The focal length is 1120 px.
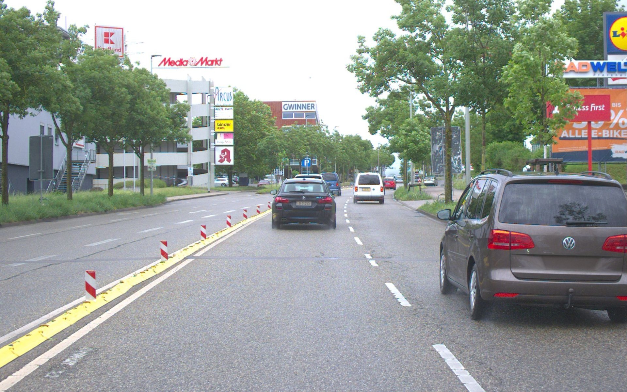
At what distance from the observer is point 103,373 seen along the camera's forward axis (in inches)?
340

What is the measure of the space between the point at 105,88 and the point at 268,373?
49.5 metres

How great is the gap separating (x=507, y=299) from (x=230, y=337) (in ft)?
8.95

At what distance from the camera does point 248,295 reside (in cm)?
1413

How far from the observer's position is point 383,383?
818 centimetres

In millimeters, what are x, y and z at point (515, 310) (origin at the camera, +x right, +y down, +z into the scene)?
(2047, 1178, 11216)

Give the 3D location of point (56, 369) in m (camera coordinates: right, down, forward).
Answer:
(-1.98, 1.36, 8.67)

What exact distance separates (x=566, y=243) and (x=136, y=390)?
474 cm

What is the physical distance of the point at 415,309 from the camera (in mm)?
12703

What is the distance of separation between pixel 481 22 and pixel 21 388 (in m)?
29.2

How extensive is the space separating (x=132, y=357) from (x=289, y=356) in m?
1.29

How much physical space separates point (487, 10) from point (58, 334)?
26.7m

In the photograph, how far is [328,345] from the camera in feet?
32.6

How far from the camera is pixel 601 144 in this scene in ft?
175

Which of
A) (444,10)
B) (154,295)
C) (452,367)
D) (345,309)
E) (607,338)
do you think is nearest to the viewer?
(452,367)

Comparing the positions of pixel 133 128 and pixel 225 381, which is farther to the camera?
pixel 133 128

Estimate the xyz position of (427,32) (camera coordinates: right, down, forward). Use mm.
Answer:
(4539, -6200, 43698)

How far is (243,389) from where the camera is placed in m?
7.87

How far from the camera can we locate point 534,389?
8.03 m

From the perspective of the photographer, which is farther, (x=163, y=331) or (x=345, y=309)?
(x=345, y=309)

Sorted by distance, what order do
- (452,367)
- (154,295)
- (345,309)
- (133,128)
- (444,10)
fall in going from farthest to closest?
(133,128), (444,10), (154,295), (345,309), (452,367)

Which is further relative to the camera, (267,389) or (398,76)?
(398,76)

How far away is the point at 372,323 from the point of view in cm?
1153
